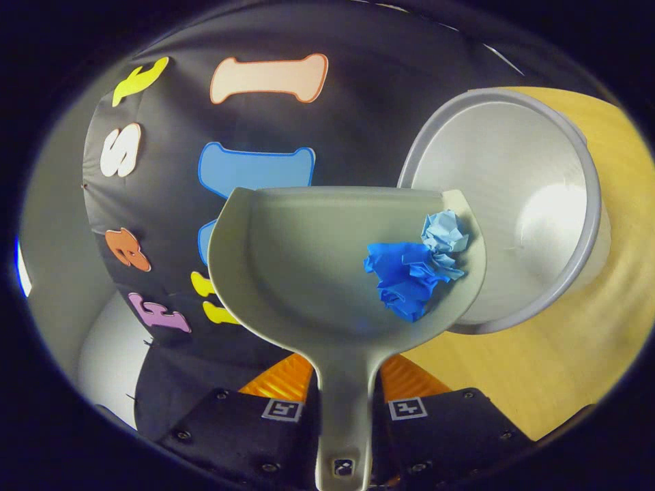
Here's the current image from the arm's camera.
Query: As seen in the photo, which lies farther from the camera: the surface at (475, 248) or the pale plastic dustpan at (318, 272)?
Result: The pale plastic dustpan at (318, 272).
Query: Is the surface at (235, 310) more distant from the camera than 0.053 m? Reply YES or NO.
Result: YES.
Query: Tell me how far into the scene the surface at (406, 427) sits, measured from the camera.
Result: Approximately 0.046 m.
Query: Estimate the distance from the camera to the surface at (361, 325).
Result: Approximately 0.140 m.
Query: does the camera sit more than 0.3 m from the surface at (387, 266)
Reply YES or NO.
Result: NO.
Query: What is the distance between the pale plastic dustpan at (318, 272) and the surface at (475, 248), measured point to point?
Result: Approximately 0.114 m.
